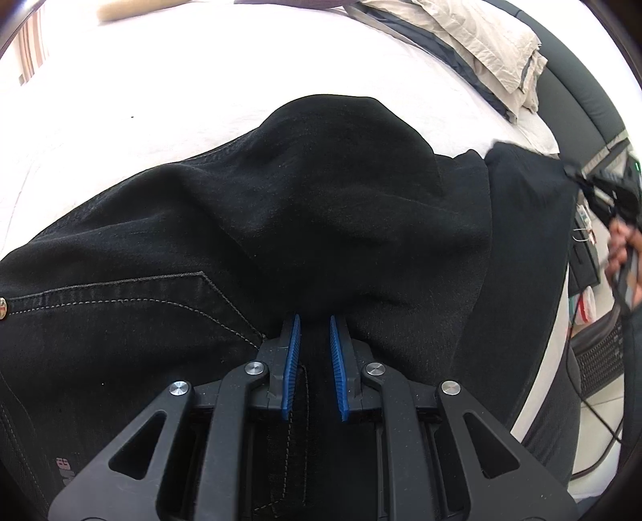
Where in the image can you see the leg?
[522, 180]

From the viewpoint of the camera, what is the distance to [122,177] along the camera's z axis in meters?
0.110

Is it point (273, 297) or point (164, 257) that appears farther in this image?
point (273, 297)

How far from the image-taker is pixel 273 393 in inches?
2.59

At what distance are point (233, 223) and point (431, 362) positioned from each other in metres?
0.120

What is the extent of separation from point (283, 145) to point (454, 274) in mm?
124

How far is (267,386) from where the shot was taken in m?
0.069

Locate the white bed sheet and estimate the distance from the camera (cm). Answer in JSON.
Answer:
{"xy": [161, 100], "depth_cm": 14.4}

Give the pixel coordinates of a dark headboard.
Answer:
(582, 80)

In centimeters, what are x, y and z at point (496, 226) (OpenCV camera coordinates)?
(16.2, -2.7, 17.5)

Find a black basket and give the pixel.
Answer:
(602, 353)

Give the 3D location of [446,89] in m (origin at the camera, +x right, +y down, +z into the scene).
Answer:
(0.304, -0.386, 0.407)

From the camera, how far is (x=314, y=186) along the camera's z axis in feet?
0.389

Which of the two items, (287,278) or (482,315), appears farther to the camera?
(482,315)

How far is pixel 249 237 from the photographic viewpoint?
0.106m

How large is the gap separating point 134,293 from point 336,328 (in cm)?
9.1

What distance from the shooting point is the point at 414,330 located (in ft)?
0.380

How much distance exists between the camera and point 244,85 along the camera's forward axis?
0.584ft

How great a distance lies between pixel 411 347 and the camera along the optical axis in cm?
11.1

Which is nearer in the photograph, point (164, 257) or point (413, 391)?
point (413, 391)

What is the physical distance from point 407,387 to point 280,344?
0.164 feet
